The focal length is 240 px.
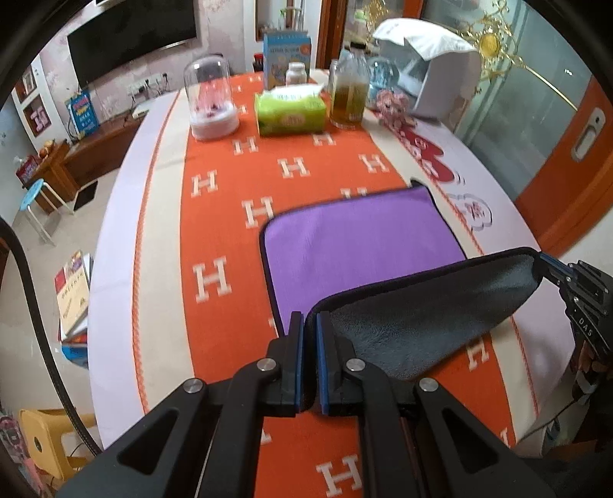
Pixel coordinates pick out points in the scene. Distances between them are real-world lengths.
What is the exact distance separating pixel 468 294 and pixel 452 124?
687mm

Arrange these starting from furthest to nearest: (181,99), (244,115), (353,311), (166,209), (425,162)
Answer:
(181,99), (244,115), (425,162), (166,209), (353,311)

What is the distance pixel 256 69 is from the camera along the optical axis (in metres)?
1.305

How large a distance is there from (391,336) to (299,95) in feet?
1.505

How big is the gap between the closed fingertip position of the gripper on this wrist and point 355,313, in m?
0.031

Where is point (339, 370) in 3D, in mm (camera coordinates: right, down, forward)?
(12, 38, 74)

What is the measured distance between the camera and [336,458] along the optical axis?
0.593ft

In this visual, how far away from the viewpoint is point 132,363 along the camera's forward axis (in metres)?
0.208

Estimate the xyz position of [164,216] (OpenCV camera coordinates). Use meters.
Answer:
(-0.216, -0.067, 0.314)

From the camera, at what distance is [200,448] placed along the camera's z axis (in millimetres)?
46

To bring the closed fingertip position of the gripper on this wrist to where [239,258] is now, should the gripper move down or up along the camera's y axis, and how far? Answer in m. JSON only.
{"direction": "up", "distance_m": 0.036}

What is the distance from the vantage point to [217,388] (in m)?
0.068

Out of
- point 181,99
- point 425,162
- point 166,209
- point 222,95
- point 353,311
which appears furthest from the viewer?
point 181,99

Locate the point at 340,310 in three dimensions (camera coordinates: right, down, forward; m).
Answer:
(0.020, 0.030, 0.133)

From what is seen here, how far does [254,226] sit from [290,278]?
0.301 ft

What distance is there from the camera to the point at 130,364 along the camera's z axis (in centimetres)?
20.7

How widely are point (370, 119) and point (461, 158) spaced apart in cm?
25.4

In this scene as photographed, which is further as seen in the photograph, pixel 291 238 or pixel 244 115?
pixel 244 115

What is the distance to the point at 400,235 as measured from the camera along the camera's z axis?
0.314m

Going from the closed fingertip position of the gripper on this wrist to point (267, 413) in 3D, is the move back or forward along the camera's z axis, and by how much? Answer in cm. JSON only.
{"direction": "back", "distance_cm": 6.6}

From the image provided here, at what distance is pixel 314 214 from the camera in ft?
1.049

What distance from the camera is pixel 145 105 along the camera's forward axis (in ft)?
4.183

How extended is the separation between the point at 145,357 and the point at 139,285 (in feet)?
0.324

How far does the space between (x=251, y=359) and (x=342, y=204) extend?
23.8 cm

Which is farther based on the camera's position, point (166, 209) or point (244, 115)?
point (244, 115)

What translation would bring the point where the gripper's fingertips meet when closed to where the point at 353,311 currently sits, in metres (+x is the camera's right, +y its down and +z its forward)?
(0.029, -0.004, 0.005)

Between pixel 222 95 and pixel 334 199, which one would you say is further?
pixel 222 95
